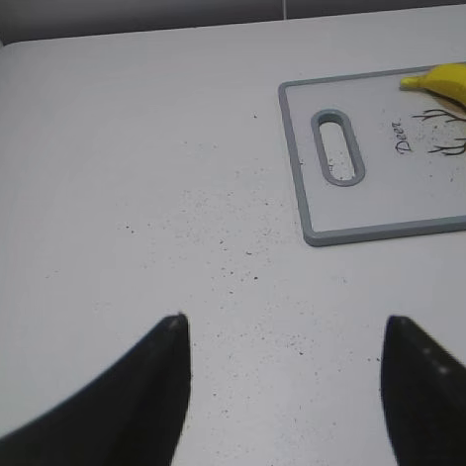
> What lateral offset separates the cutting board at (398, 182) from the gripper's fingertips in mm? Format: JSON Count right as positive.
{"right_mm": 106}
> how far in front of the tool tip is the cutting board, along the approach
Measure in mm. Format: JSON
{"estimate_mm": 328}
